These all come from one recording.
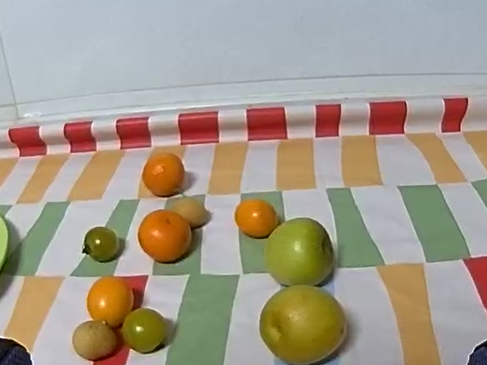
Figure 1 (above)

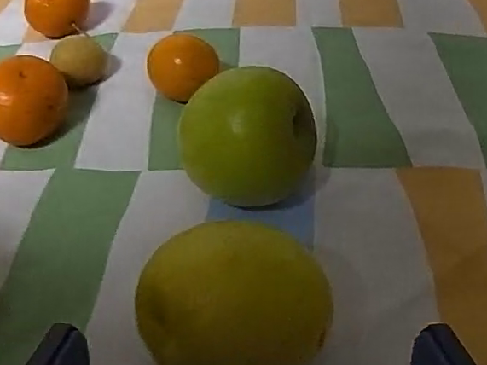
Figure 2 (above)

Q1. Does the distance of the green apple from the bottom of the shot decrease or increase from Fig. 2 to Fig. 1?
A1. decrease

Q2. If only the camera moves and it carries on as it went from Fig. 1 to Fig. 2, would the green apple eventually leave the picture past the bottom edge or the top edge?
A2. the top edge

